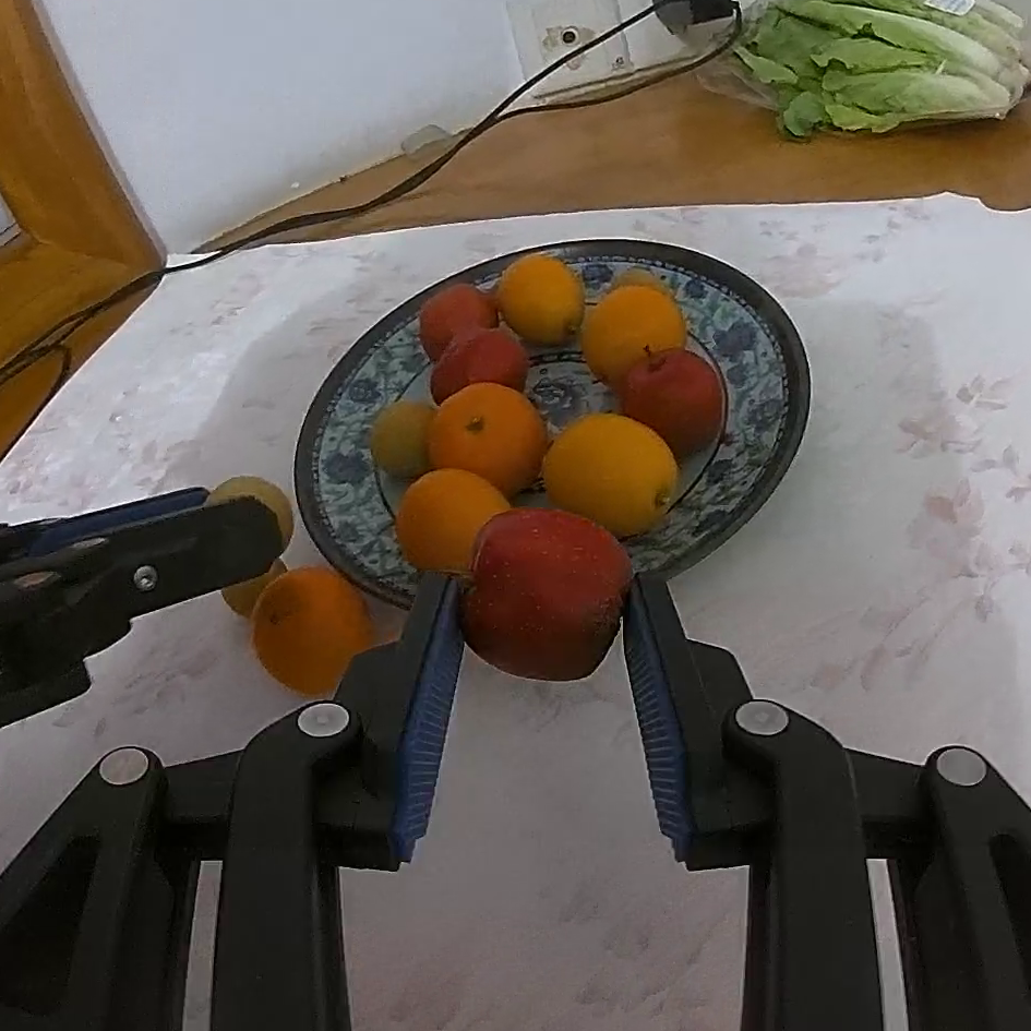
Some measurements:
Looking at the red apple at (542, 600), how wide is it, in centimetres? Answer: 2.7 centimetres
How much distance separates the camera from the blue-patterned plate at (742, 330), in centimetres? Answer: 23.0 centimetres
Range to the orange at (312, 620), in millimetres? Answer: 163 millimetres
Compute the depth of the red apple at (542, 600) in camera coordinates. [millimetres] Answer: 108 millimetres
